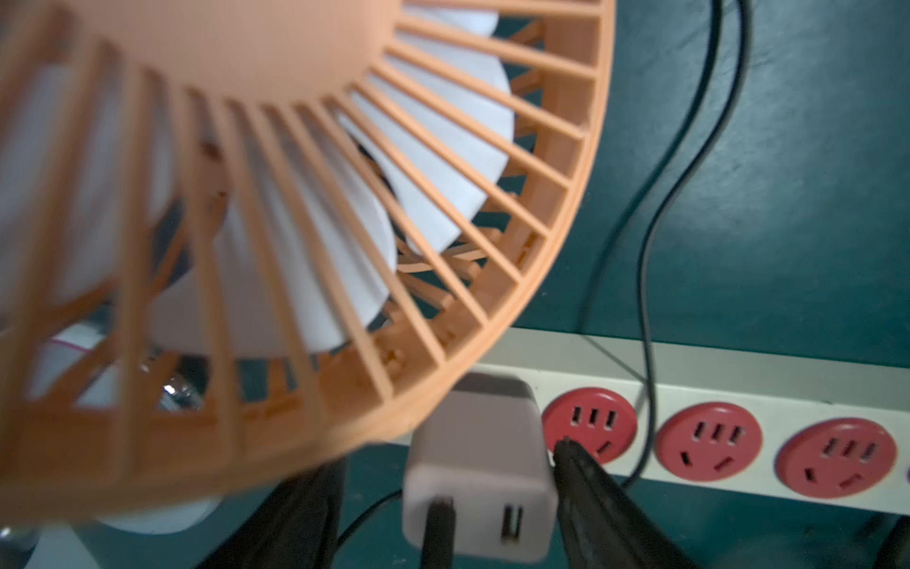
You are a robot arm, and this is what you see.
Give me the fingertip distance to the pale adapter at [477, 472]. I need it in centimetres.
1.6 centimetres
